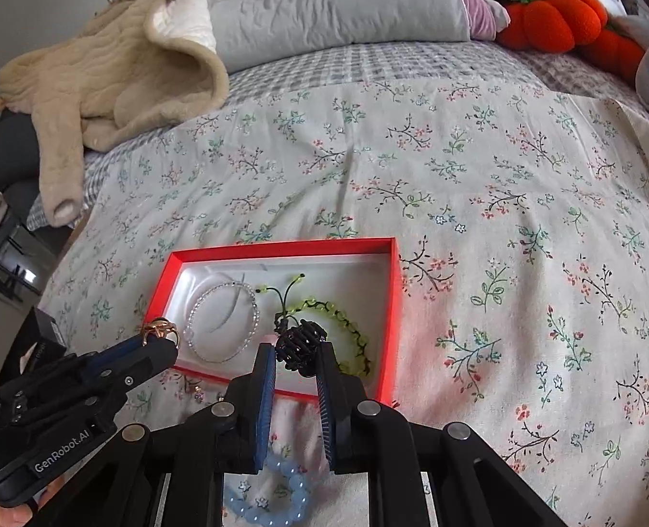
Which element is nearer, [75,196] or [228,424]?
[228,424]

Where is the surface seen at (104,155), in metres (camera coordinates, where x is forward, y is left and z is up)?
(0.667, 0.653, 0.342)

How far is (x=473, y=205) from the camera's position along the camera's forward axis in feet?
0.76

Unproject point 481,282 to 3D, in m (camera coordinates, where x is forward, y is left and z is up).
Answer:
(0.195, -0.116, -0.012)

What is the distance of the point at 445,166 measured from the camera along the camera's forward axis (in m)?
0.29

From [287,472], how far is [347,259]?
14.5 cm

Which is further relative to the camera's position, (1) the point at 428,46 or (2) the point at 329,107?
(1) the point at 428,46

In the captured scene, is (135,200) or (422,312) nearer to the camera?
(422,312)

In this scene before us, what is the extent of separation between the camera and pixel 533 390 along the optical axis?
14.0cm

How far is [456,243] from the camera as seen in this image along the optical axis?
217 mm

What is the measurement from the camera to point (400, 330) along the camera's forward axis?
195mm

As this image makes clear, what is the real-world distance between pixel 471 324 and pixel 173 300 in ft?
0.74

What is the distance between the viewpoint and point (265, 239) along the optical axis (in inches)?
10.74

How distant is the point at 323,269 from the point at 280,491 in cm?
15.3

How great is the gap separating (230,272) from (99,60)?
98.1 centimetres

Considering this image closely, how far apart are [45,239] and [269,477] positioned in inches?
48.14

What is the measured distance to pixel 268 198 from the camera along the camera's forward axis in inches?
12.82

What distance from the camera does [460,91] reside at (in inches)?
12.09

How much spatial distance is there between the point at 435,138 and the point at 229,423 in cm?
35.4

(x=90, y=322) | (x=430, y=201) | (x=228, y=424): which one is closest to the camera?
(x=228, y=424)

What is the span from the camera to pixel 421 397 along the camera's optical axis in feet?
0.54

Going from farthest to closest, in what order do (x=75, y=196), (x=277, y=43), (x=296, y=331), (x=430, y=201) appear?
(x=75, y=196)
(x=277, y=43)
(x=430, y=201)
(x=296, y=331)

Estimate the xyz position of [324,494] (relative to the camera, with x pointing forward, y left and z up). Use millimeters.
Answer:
(139, -4, -139)
